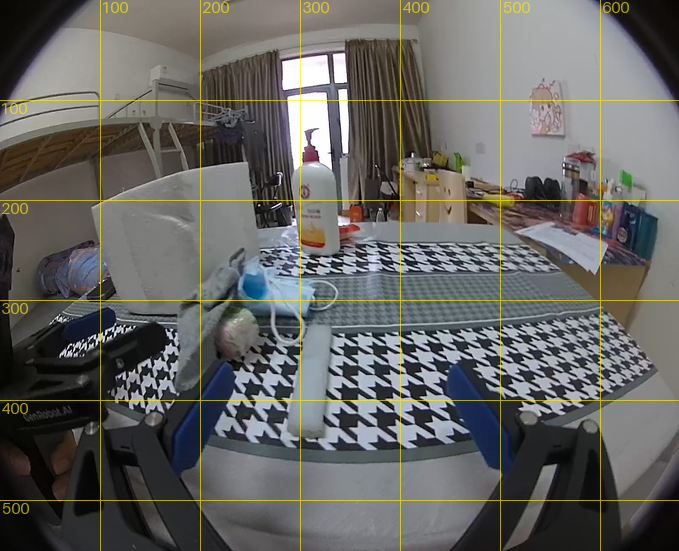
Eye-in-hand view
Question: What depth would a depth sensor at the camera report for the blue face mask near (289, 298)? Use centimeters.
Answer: Depth: 26 cm.

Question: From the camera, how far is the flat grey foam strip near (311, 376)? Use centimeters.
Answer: I'd say 18 cm.

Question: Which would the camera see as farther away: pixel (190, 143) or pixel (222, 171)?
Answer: The more distant is pixel (190, 143).

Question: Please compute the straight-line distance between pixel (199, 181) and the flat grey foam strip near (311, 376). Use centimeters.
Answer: roughly 22 cm

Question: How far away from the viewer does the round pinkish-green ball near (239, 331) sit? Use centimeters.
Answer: It's roughly 19 cm from the lens.

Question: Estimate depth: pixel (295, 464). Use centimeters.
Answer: 13 cm or so.

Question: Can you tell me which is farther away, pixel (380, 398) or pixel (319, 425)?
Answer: Pixel (380, 398).

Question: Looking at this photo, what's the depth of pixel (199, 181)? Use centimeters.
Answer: It's 22 cm away.

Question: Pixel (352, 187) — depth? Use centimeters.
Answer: Looks like 344 cm.

